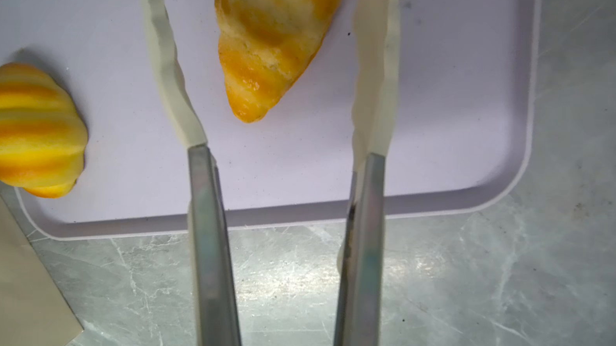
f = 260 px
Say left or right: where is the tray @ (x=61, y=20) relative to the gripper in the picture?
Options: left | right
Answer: left
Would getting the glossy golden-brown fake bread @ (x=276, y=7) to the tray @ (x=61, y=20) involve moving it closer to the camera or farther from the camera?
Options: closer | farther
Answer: farther
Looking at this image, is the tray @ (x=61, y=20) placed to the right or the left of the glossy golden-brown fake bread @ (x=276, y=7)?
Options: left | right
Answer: left
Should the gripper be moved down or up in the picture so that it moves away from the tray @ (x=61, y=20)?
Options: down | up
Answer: down
